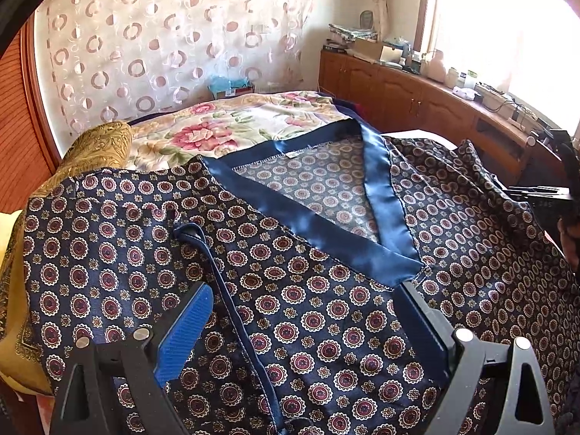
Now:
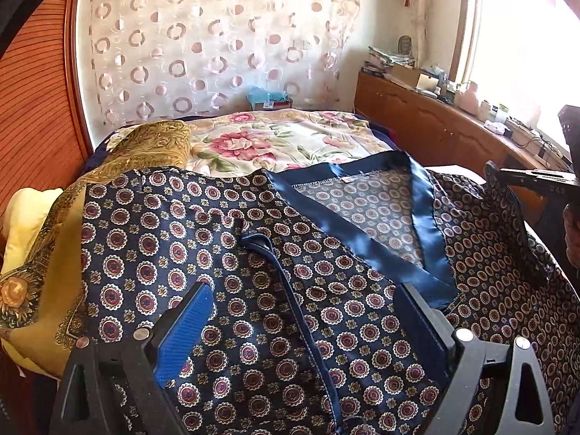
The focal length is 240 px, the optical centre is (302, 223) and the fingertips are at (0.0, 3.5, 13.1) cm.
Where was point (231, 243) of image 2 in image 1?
[163, 236]
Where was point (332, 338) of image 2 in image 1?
[269, 330]
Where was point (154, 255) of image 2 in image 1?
[84, 259]
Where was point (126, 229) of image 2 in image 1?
[59, 237]
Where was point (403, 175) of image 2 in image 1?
[355, 144]
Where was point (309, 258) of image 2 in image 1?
[244, 243]
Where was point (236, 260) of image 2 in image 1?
[169, 253]
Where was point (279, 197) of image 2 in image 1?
[214, 182]
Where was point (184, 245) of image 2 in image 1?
[114, 245]
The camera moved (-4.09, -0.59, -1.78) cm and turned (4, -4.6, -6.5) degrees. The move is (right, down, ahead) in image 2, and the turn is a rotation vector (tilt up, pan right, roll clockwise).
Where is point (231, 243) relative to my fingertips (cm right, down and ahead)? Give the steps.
In image 1: (163, 236)
Lens distortion: too large to triangulate
Estimated depth: about 20.2 cm
Right of the camera: about -6.1 cm
Down from the camera: about 1.8 cm
Offset = (right, down, depth) - fingertips = (-6.1, 1.8, 20.2) - (0.0, 3.5, 13.1) = (-6.1, -1.7, 7.1) cm
Between the fingers? no
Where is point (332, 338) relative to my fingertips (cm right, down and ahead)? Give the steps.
In image 1: (269, 330)
Lens distortion: too large to triangulate
Estimated depth: about 16.0 cm
Right of the camera: about 2.3 cm
Down from the camera: about 8.5 cm
Offset = (right, down, depth) - fingertips = (2.3, 8.5, 16.0) - (0.0, 3.5, 13.1) = (2.3, 5.0, 2.9) cm
Between the fingers? no
